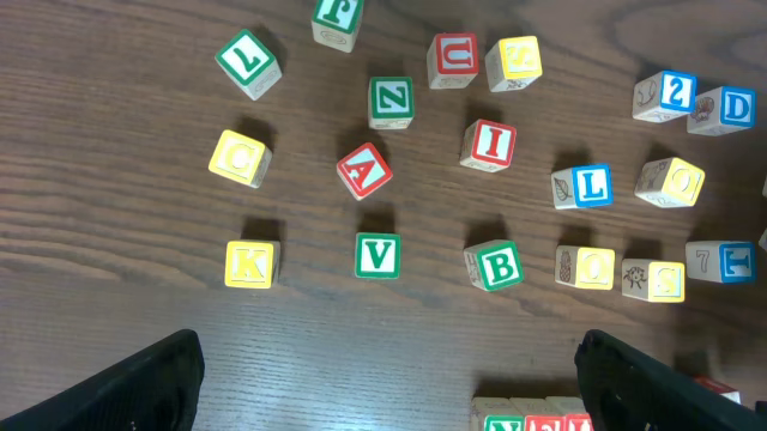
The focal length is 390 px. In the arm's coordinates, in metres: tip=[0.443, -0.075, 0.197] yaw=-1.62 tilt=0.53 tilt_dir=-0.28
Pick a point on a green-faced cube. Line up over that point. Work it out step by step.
Green-faced cube: at (390, 91)
Where the gripper would land: (349, 275)
Gap right in the image ≈ 0.026 m
Gap up in the image ≈ 0.131 m
Image right, in the arm's axes = (cos(yaw), sin(yaw)) = (cos(-1.62), sin(-1.62)) = (-0.049, -0.999)
Image up, in the arm's axes = (-sin(yaw), cos(yaw)) = (0.999, -0.049)
Move = gap right × image right + gap up × image up = 0.026 × (-0.049, -0.999) + 0.131 × (0.999, -0.049) = (0.130, -0.032) m
Goal = tip + move = (0.443, -0.075) + (0.130, -0.032) = (0.573, -0.107) m
Distance to move = √(0.130² + (-0.032)²) = 0.134 m
Lined up to begin with (within 0.02 m)? 0.134 ≥ 0.02, so no
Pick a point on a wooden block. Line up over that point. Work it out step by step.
Wooden block: at (669, 184)
Where the gripper would land: (349, 275)
Gap right in the image ≈ 0.241 m
Gap up in the image ≈ 0.072 m
Image right, in the arm's axes = (cos(yaw), sin(yaw)) = (cos(-1.62), sin(-1.62)) = (-0.049, -0.999)
Image up, in the arm's axes = (-sin(yaw), cos(yaw)) = (0.999, -0.049)
Move = gap right × image right + gap up × image up = 0.241 × (-0.049, -0.999) + 0.072 × (0.999, -0.049) = (0.060, -0.244) m
Goal = tip + move = (0.443, -0.075) + (0.060, -0.244) = (0.503, -0.319) m
Distance to move = √(0.060² + (-0.244)²) = 0.251 m
Lined up to begin with (within 0.02 m)? 0.251 ≥ 0.02, so no
